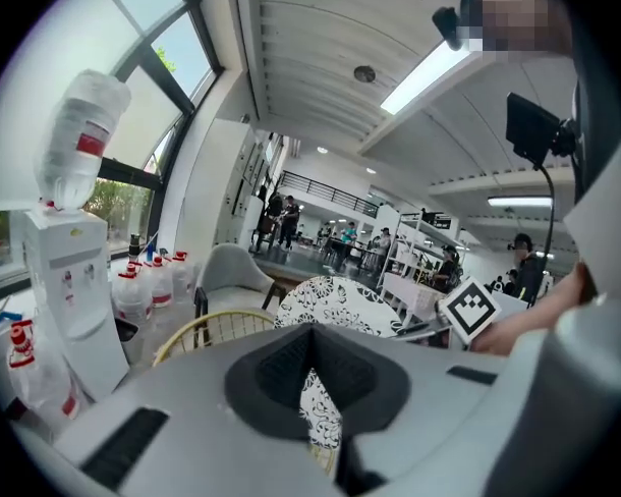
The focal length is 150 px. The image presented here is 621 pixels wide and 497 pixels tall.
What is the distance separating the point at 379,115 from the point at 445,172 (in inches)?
66.71

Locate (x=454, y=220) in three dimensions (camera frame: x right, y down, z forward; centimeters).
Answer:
(382.2, -75.9, 315.0)

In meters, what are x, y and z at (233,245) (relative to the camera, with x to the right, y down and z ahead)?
(-0.490, -0.017, 0.924)

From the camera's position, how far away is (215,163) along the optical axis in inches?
47.25

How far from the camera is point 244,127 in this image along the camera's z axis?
118.5 centimetres

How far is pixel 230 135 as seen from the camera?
1.18 meters

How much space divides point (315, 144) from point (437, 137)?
1.96 metres

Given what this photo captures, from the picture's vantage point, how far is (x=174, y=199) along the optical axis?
3.867 ft

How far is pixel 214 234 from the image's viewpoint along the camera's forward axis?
130.6cm

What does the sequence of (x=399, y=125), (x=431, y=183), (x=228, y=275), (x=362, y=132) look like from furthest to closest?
(x=431, y=183)
(x=362, y=132)
(x=399, y=125)
(x=228, y=275)

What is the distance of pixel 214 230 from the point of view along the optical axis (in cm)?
129.6

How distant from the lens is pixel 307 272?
2860 millimetres

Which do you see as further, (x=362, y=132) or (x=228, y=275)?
(x=362, y=132)

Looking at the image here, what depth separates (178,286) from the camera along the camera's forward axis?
109.1 cm

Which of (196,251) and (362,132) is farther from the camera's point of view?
(362,132)

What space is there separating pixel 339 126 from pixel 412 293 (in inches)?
110.16

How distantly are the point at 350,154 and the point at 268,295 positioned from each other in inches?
105.96

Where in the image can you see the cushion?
(339,304)
